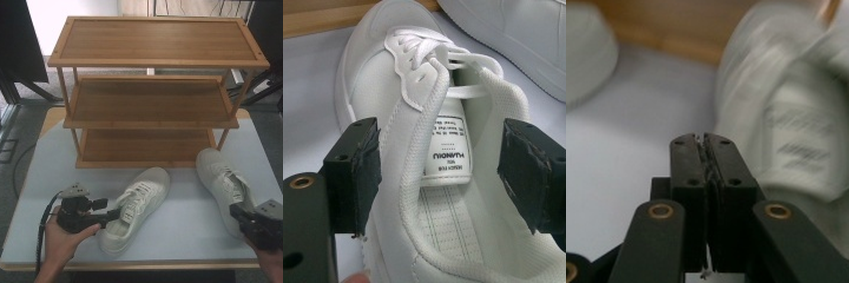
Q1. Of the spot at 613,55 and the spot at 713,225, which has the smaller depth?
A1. the spot at 713,225

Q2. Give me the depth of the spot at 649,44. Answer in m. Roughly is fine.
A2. about 0.33 m

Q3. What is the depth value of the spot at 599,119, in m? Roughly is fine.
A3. about 0.26 m

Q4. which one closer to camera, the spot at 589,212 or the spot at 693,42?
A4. the spot at 589,212

